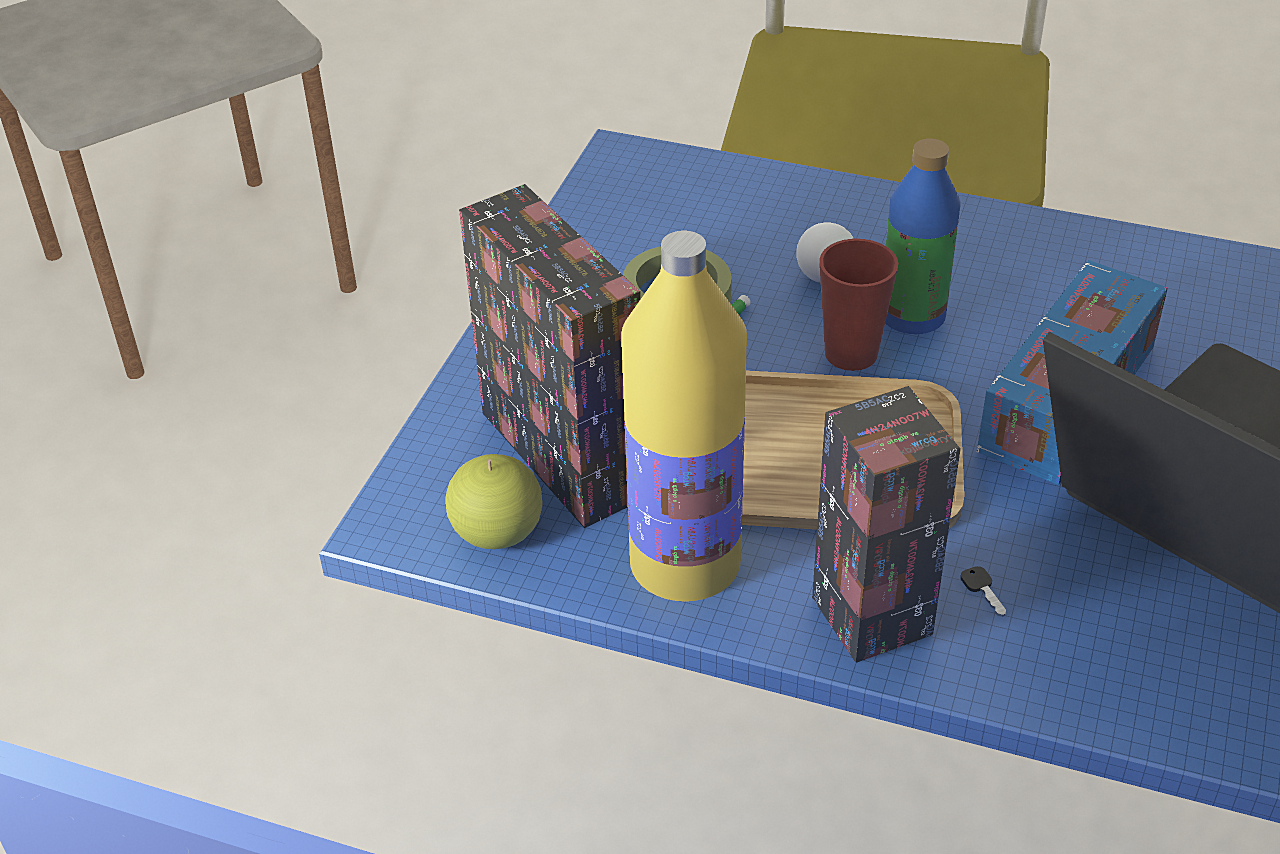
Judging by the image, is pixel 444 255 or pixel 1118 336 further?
pixel 444 255

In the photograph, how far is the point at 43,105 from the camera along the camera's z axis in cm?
245.7

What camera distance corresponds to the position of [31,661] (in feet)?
7.522

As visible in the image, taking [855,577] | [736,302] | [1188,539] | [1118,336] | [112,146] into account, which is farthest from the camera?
[112,146]

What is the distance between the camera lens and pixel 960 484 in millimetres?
1384

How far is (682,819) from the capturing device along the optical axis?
6.847 ft

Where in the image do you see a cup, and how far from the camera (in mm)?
[855, 303], 1446 mm

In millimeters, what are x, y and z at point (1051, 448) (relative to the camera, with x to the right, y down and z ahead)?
(334, 17, 1377)

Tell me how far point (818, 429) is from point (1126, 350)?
265mm

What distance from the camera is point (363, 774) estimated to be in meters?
2.146

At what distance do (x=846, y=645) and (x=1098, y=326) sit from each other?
0.378m

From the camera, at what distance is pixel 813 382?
58.48 inches

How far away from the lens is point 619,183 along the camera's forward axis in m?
1.726

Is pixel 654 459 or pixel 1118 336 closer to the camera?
pixel 654 459

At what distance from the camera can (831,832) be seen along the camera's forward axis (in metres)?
2.069

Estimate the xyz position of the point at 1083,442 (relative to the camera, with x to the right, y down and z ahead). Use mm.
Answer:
(338, 12, 1293)

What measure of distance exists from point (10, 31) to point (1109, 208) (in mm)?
1848

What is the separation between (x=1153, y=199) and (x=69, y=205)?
6.364 ft
